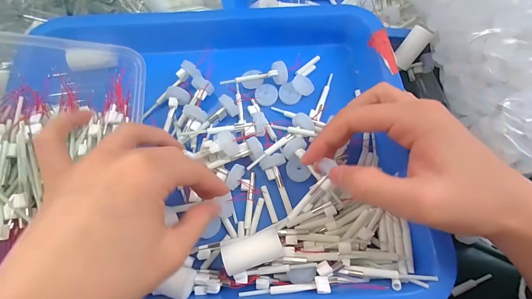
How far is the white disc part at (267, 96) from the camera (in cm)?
26.4
